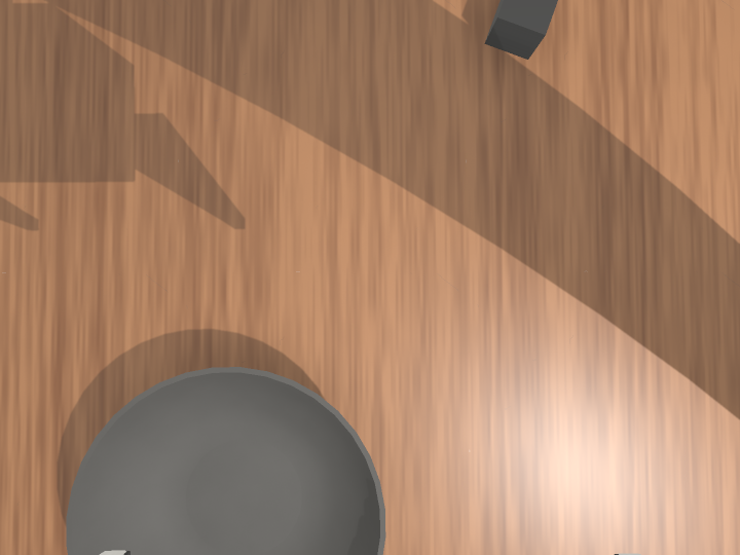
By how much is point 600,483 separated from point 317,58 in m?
0.329

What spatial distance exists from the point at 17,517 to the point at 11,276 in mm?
150

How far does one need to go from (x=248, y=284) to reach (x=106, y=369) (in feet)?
0.341

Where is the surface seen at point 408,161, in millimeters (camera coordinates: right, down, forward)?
(25, -75, 318)

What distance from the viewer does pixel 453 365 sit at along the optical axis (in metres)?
0.314

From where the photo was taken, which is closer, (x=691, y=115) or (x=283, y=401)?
(x=283, y=401)

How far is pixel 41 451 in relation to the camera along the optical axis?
12.08 inches

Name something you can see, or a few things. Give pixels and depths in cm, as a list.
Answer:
- cube [520, 26]: 29.2 cm
- bowl [227, 474]: 30.4 cm

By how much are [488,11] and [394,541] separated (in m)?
0.347

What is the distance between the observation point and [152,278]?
312 mm

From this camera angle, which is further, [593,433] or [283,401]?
[593,433]

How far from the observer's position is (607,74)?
12.70 inches

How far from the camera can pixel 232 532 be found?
0.303m

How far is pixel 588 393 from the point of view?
0.314 meters

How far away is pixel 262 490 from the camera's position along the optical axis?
30.4 centimetres

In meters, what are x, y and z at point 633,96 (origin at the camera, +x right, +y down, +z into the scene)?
(0.173, -0.119, 0.322)

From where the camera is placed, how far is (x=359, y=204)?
1.038 ft
